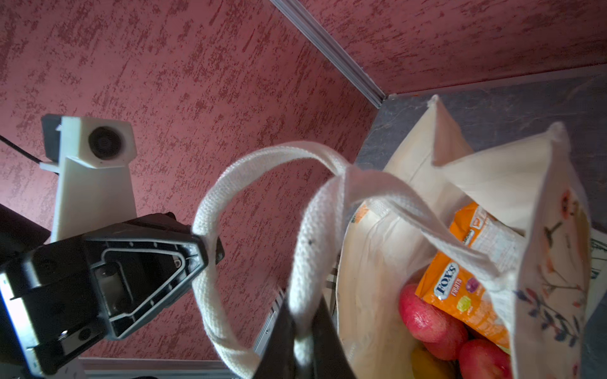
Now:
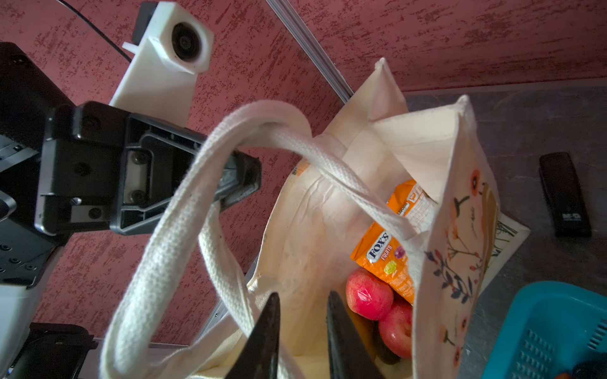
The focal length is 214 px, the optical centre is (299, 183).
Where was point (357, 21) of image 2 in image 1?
[388, 24]
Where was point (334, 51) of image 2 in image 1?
[361, 55]
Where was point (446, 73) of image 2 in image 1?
[497, 64]
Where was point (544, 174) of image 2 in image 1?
out of view
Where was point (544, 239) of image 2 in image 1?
out of view
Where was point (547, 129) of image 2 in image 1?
out of view
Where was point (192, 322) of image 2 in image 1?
[244, 338]
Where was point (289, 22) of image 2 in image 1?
[312, 35]
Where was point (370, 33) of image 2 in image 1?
[403, 33]
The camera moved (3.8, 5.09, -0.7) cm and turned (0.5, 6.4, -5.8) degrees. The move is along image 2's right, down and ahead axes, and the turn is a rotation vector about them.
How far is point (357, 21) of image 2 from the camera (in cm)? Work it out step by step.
Match in image 1: (388, 24)
Lens distortion: small, but non-square pixels can throw off triangulation
Estimated depth ≈ 51.0 cm
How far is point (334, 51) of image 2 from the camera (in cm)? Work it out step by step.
Match in image 1: (361, 55)
Lens distortion: small, but non-square pixels can throw off triangulation
Estimated depth ≈ 64.7 cm
